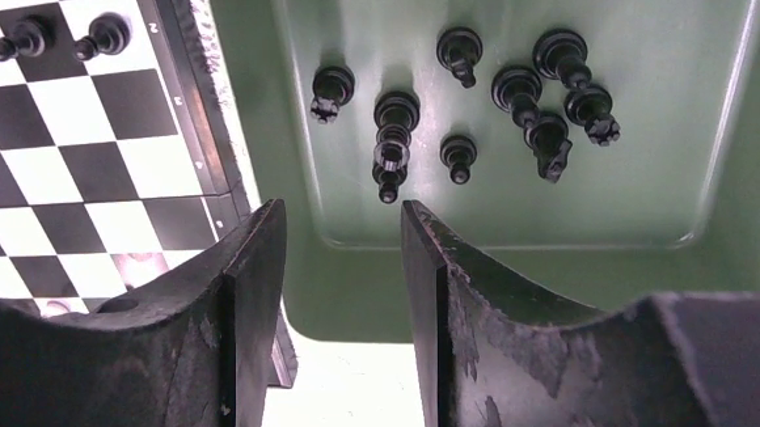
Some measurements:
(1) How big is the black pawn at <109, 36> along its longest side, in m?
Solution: 0.021 metres
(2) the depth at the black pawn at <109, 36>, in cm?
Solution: 19.7 centimetres
